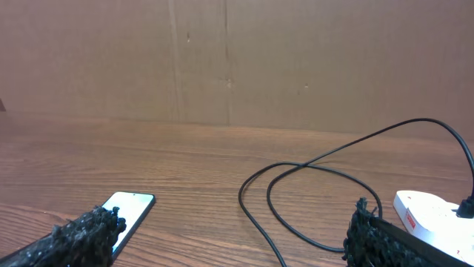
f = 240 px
<question>In this image, how far are the gripper's fingertips from the phone at (134,203)? Use millimetres.</question>
<answer>328</answer>
